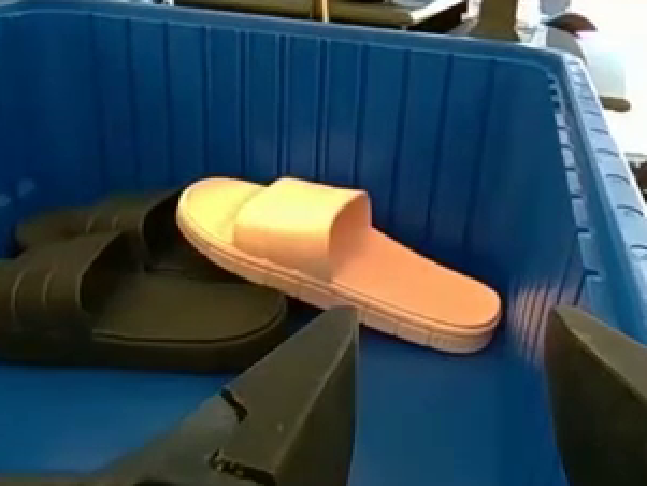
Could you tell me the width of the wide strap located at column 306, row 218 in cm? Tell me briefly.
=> The wide strap located at column 306, row 218 is approximately 8.6 cm in width.
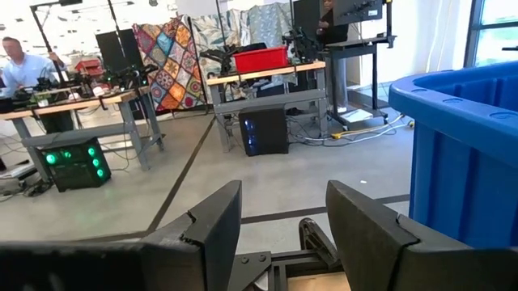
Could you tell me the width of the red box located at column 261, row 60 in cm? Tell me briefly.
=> The red box located at column 261, row 60 is approximately 19.1 cm in width.
